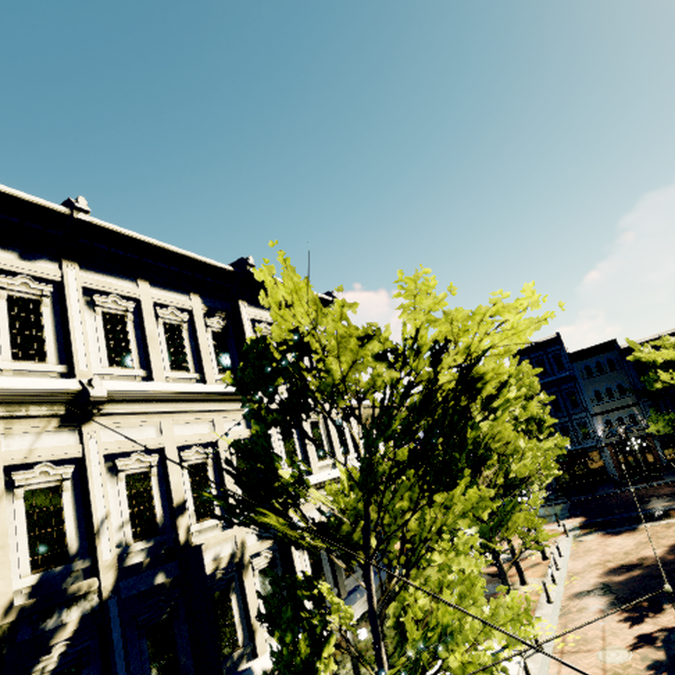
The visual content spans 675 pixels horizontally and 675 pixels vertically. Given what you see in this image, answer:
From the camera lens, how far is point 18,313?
918 cm

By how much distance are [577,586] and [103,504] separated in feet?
63.8

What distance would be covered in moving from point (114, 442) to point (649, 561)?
22.3 meters

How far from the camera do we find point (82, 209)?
33.7 feet

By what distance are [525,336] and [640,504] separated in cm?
2860

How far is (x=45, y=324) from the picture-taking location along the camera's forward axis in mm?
9472

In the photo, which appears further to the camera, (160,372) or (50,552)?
(160,372)

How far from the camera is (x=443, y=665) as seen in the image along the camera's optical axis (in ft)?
27.1

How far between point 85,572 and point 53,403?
3180 mm

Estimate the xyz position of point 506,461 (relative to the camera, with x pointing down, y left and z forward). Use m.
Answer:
(4.69, -6.38, 16.04)

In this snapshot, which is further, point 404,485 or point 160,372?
point 160,372

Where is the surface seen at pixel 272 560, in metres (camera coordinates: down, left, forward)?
(6.08, 1.71, 11.97)

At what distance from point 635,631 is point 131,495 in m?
16.1

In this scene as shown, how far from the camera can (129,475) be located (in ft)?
31.9

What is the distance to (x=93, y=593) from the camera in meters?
8.17

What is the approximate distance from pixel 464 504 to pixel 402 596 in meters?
2.76

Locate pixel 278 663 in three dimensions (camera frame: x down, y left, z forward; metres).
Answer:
(5.21, 0.92, 6.94)

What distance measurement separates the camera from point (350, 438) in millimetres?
17179

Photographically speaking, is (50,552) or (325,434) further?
(325,434)

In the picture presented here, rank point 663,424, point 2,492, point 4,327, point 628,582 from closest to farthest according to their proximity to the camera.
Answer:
point 2,492, point 4,327, point 628,582, point 663,424

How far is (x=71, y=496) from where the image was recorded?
8.64 metres

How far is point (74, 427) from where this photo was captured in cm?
902

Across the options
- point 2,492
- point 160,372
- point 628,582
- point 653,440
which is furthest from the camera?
point 653,440
